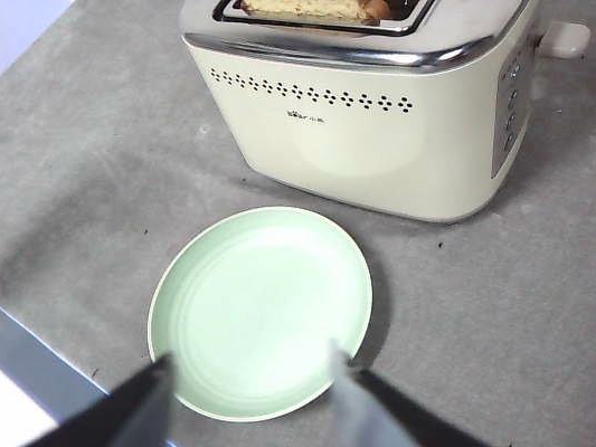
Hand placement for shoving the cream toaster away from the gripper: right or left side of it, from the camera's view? left
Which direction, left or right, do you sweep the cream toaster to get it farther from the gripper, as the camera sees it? right
